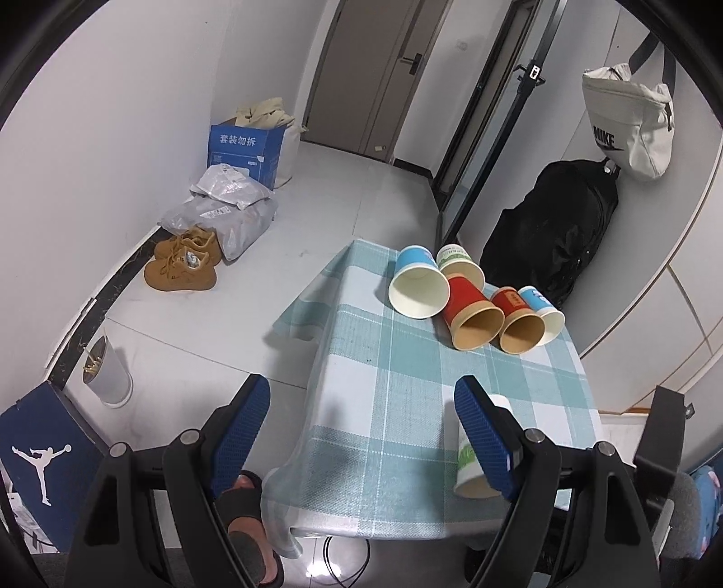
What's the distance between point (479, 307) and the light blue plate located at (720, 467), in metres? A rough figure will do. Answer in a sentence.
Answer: This photo doesn't show any light blue plate.
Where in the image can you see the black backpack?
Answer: (555, 226)
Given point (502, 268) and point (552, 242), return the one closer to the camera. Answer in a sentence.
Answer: Point (552, 242) is nearer the lens.
